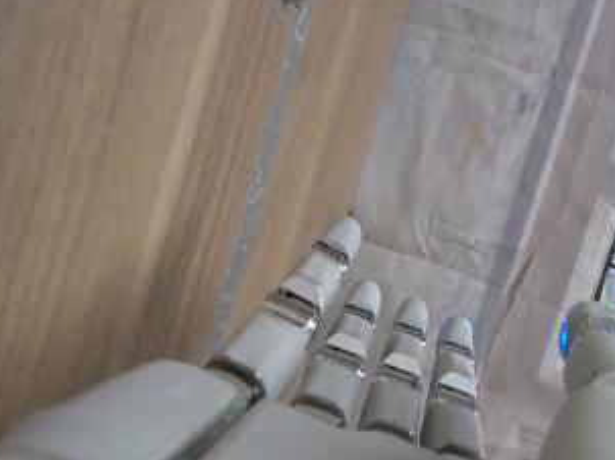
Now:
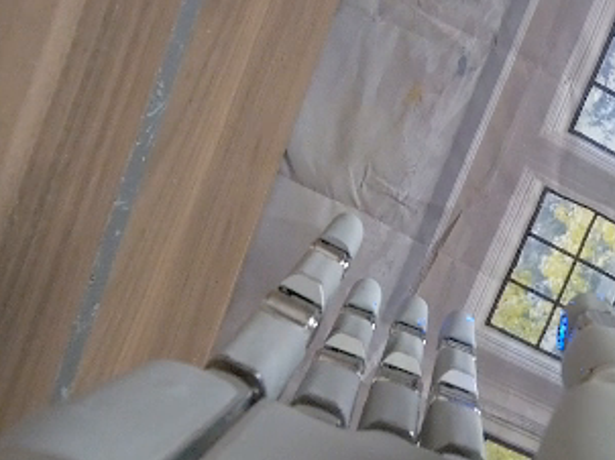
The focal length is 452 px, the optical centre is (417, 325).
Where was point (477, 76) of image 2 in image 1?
[539, 111]
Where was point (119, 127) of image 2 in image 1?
[226, 220]
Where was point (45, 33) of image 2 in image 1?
[172, 142]
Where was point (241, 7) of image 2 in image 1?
[321, 80]
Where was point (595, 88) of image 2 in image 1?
out of view
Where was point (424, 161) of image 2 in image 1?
[491, 203]
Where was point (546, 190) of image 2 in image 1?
out of view
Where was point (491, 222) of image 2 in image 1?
[567, 257]
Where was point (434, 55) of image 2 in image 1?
[492, 96]
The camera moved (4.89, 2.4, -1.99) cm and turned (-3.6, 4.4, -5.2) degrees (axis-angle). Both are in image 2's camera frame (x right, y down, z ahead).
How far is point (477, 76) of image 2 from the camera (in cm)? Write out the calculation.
In image 1: (539, 111)
Lens distortion: small, but non-square pixels can throw off triangulation
Depth ≈ 52.8 cm
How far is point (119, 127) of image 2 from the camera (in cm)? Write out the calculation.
In image 1: (226, 220)
Lens distortion: small, but non-square pixels can throw off triangulation
Depth ≈ 24.5 cm
